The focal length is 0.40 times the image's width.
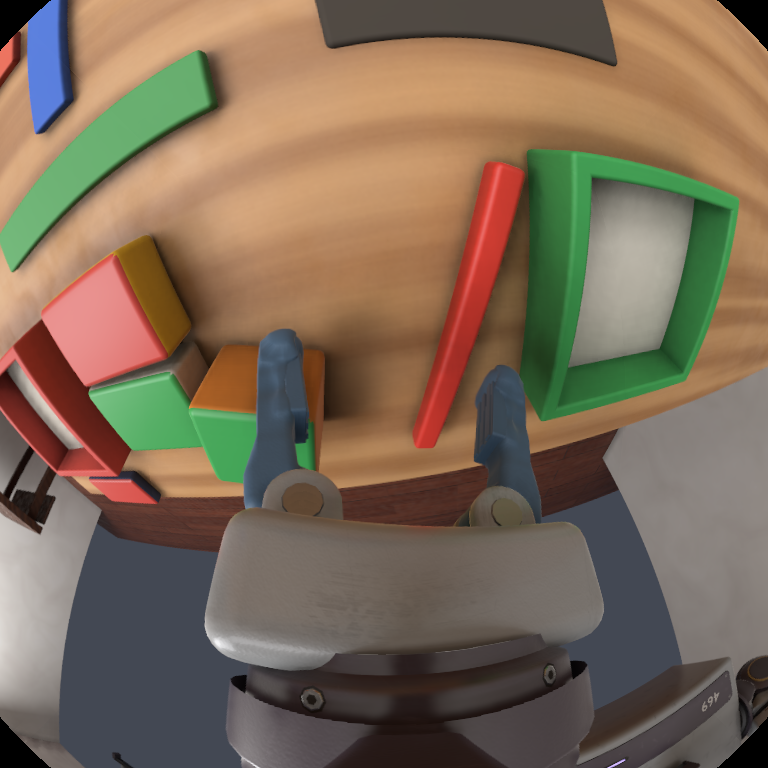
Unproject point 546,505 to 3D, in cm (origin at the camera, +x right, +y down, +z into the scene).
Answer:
(130.4, 97.5, 209.0)

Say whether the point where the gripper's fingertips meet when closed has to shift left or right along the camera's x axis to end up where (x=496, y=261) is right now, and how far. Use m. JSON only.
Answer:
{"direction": "right", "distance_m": 0.041}

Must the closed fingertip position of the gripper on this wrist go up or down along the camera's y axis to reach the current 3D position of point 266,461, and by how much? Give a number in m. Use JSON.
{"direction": "down", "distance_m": 0.026}

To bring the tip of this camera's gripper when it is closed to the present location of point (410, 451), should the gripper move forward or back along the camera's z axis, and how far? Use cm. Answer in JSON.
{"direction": "forward", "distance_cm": 8.7}

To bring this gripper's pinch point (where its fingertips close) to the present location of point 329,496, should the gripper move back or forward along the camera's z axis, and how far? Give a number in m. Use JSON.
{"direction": "back", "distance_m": 0.058}

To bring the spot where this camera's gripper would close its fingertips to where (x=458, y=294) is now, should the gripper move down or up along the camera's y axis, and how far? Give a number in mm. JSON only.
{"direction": "up", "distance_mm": 32}

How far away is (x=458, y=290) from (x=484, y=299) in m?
0.01

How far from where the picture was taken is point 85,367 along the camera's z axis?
0.354ft

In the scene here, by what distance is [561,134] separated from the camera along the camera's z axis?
8.4 cm

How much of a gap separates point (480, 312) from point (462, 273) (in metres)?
0.02

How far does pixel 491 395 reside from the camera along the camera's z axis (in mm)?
110

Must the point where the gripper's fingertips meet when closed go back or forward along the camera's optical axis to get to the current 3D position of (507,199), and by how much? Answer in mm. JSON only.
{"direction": "back", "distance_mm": 28}

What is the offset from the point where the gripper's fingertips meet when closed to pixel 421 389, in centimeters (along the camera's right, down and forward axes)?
(1.7, 1.0, 5.0)

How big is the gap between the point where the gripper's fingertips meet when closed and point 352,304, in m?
0.04

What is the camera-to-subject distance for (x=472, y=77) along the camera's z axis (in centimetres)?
7.1

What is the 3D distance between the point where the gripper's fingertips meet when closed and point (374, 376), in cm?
4.3

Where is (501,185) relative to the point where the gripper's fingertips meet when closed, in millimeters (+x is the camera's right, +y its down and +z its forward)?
(39, -66, -32)

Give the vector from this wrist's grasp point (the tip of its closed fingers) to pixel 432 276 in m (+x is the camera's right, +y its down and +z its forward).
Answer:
(0.017, -0.041, 0.006)

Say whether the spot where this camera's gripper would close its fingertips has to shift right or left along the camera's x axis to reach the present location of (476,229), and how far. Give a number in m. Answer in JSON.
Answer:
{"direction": "right", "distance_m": 0.032}

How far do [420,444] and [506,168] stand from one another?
0.499 feet
